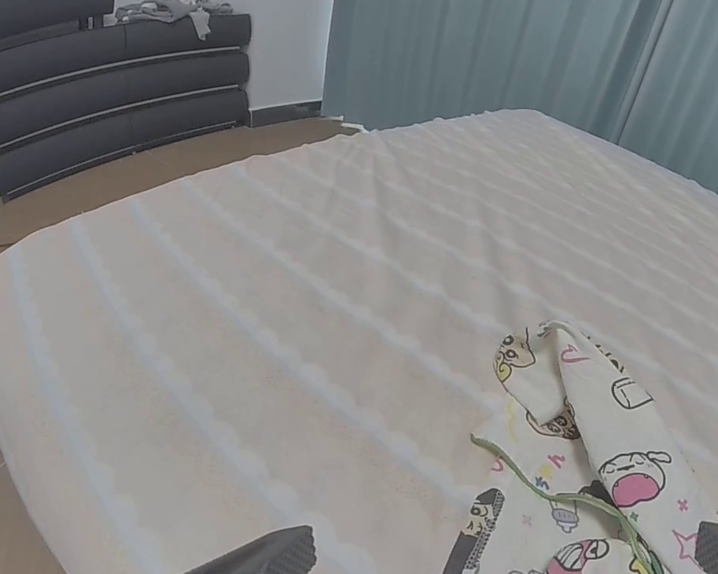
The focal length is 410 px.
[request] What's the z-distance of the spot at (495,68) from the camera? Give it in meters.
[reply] 1.538 m
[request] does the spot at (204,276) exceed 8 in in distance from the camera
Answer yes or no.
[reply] yes
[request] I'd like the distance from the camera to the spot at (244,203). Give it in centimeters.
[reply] 52.7 cm
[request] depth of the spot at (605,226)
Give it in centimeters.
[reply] 56.4 cm
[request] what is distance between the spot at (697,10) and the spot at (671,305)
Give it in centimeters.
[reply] 131.0 cm
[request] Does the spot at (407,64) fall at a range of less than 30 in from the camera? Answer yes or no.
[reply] no
